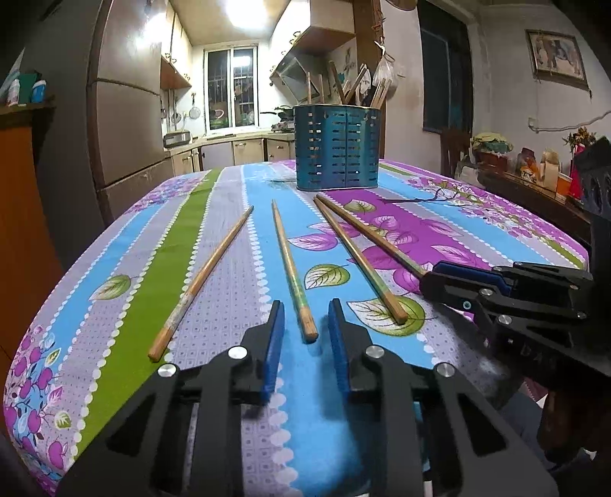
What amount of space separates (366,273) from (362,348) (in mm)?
88

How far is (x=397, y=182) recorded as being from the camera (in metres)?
0.408

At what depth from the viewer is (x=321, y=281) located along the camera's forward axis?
160 millimetres

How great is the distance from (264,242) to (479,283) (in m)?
0.177

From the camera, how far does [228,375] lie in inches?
2.50

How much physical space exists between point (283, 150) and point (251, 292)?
170.2 cm

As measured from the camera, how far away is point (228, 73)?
2507mm

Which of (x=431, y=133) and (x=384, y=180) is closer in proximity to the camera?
(x=384, y=180)

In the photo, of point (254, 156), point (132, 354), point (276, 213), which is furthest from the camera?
point (254, 156)

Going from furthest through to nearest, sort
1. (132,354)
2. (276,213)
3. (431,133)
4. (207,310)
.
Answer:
(431,133), (276,213), (207,310), (132,354)

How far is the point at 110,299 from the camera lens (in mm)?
137

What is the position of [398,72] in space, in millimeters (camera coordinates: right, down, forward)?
(609, -1194, 1119)

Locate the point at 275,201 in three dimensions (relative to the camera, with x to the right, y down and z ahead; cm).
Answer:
(-4.3, -7.2, 31.9)

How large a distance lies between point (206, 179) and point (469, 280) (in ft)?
1.848

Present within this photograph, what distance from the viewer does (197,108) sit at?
254.2cm

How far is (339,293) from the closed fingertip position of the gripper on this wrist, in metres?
0.030

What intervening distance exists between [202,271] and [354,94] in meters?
1.601

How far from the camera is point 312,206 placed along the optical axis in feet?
0.982

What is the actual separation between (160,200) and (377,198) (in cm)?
39.2

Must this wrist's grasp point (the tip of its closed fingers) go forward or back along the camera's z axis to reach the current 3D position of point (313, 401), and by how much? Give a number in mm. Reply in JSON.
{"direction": "back", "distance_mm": 46}

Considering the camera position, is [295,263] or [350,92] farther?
[350,92]

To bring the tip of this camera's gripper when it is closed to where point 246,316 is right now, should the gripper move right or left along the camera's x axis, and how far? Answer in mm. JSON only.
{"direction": "left", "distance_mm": 35}

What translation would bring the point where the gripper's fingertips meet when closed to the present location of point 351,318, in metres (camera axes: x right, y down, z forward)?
(0.026, 0.002, -0.002)

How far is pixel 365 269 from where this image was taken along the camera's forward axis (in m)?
0.166

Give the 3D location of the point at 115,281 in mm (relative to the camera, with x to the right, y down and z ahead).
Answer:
(-174, 26, 159)

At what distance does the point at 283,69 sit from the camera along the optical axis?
2.037 meters

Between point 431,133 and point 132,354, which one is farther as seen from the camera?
point 431,133
